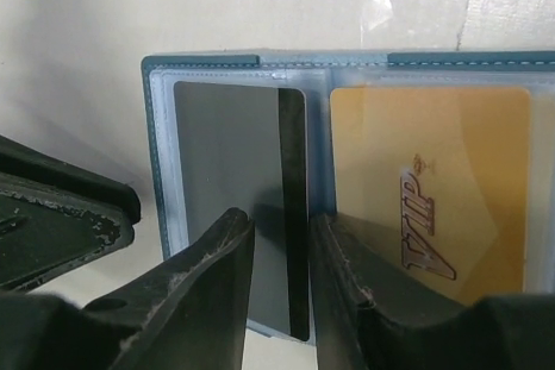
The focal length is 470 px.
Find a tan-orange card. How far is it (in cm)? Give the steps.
Pixel: (432, 160)
Opposite edges: (337, 195), (527, 195)
Size in pixels = 527 - 337 = 190 px
True size ~ 4.7 cm
Distance = focal length * true size / size in pixels = 470 * 4.7 / 190 = 11.6 cm
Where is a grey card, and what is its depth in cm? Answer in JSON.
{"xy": [242, 154], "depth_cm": 14.9}
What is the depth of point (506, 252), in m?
0.105
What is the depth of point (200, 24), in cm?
16.2
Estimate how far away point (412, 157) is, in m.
0.112
